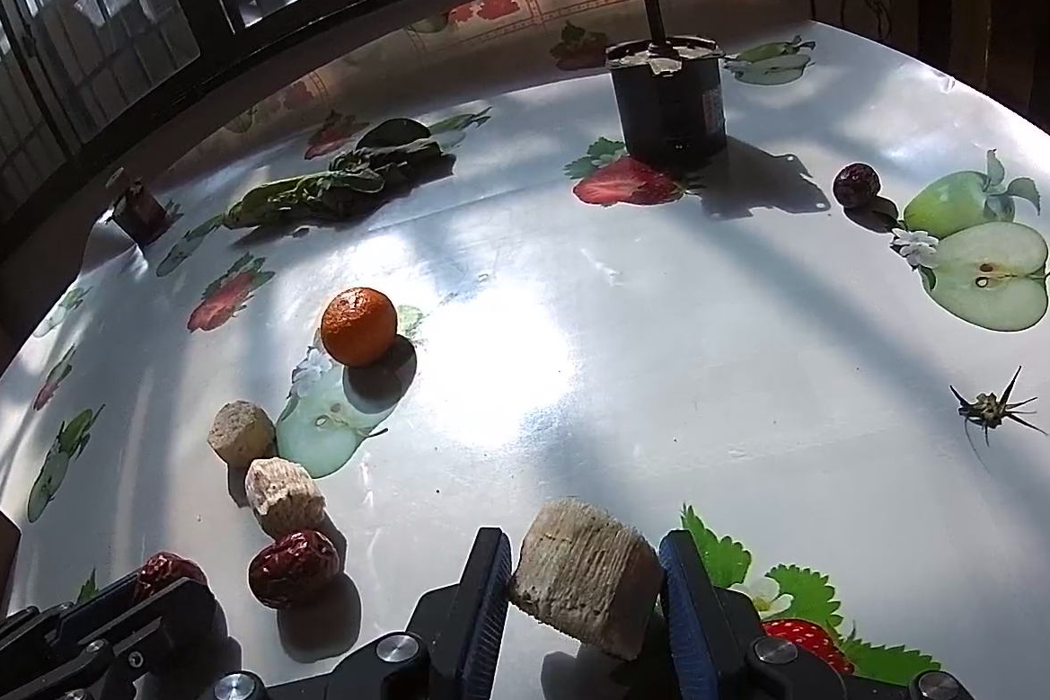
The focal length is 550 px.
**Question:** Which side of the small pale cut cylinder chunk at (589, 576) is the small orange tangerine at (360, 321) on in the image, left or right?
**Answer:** Left

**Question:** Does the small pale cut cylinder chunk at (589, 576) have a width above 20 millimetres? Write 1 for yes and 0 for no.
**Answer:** 1

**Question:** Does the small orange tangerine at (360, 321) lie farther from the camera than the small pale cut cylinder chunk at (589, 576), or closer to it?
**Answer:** Farther

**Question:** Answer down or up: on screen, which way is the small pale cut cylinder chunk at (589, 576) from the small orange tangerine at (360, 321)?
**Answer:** Down

